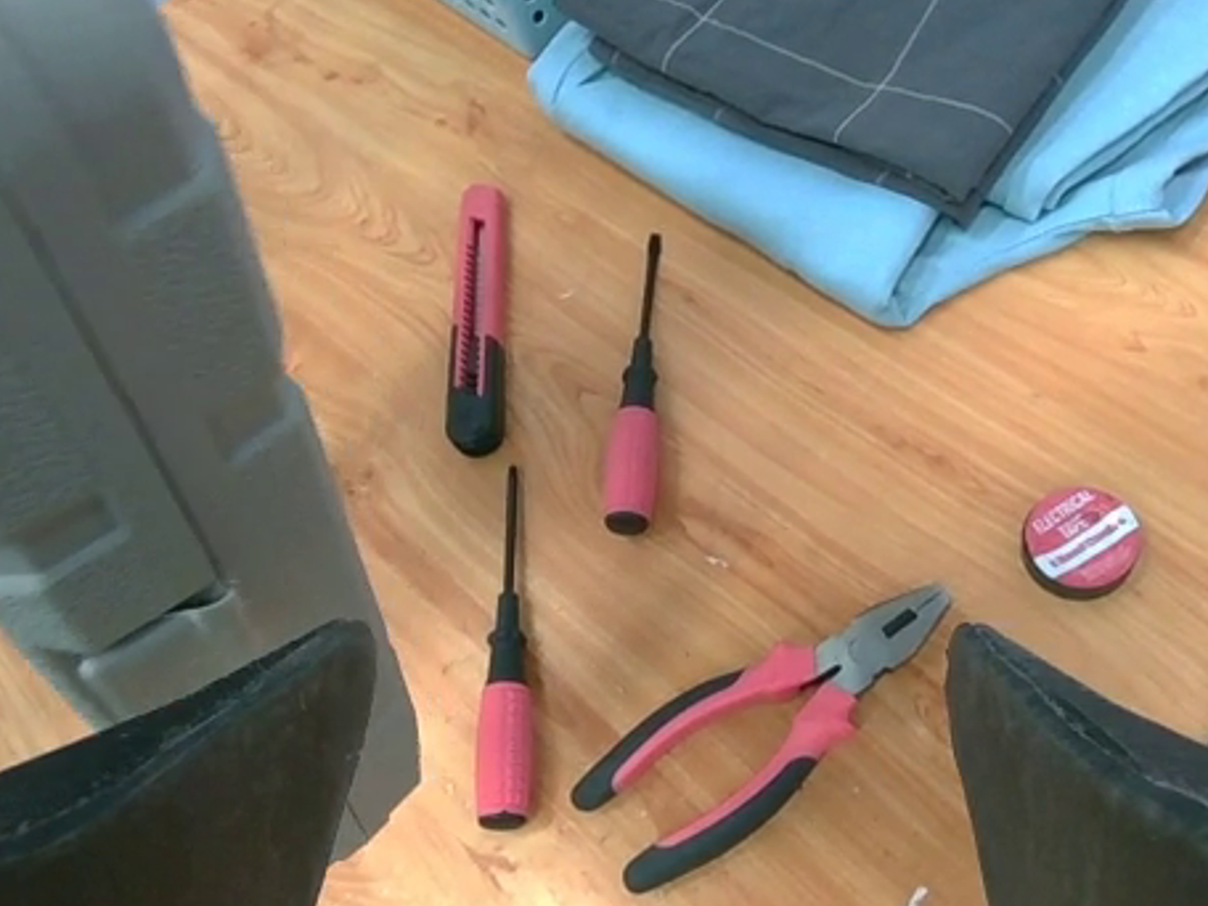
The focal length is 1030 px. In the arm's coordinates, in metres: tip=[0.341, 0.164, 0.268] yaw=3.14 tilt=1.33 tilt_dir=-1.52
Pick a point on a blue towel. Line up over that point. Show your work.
Blue towel: pixel (1193, 64)
Going straight down, the gripper lands at: (824, 870)
Error right in the picture: about 0.181 m
Error up in the picture: about 0.319 m
Picture right, in the arm's axes = (cos(yaw), sin(yaw)) = (cos(3.14), sin(3.14)) = (-1.000, 0.002)
Picture up, in the arm's axes = (-sin(yaw), cos(yaw)) = (-0.002, -1.000)
Move = error right * picture right + error up * picture up = 0.181 * (-1.000, 0.002) + 0.319 * (-0.002, -1.000) = (-0.182, -0.319) m
Goal = tip + move = (0.341, 0.164) + (-0.182, -0.319) = (0.159, -0.155) m
Length of the move = sqrt((-0.182)^2 + (-0.319)^2) = 0.367 m
Already lined up (within 0.02 m)? 0.367 >= 0.02, so no
